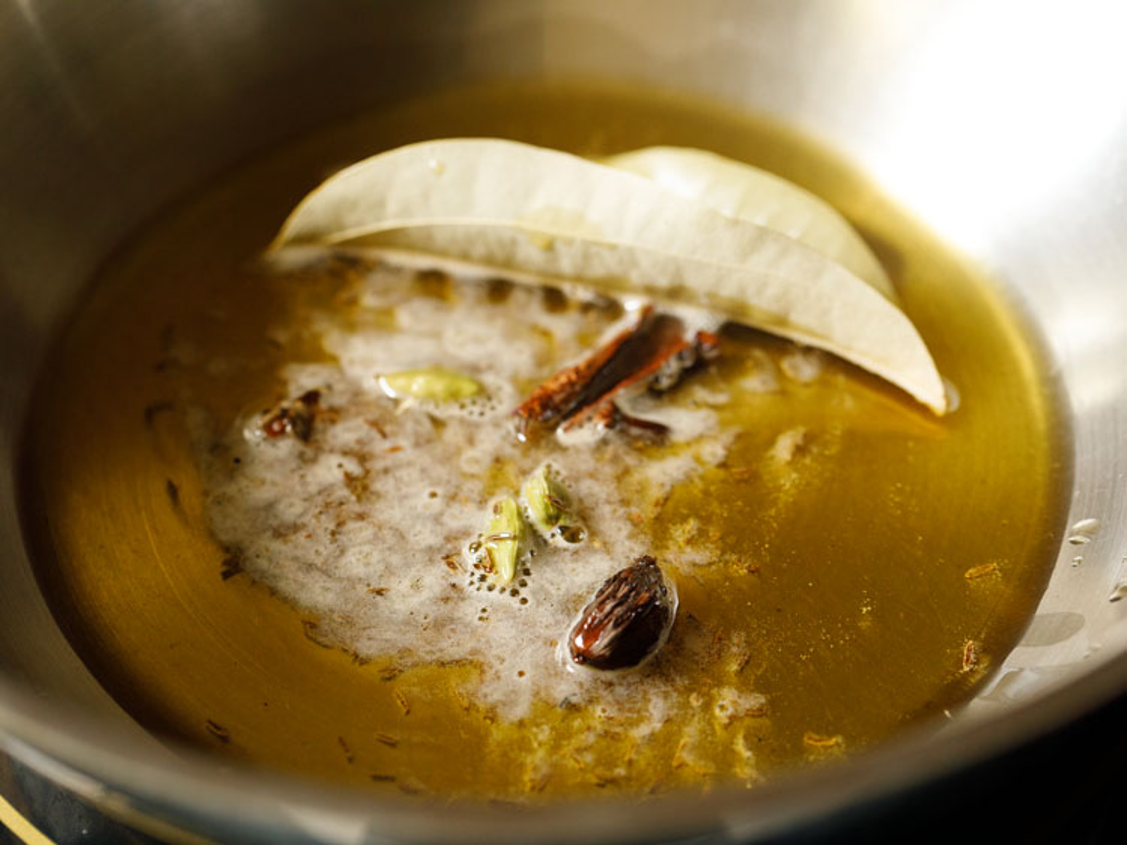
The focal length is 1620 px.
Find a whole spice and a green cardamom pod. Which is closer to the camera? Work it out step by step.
Whole spice: at (625, 620), depth ~ 21.9 cm
Green cardamom pod: at (431, 385), depth ~ 25.2 cm
Depths: 21.9 < 25.2
Answer: whole spice
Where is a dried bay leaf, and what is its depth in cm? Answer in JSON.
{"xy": [614, 242], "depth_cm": 25.8}
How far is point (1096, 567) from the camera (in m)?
0.235
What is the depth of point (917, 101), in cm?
29.5
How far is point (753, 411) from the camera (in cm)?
25.4
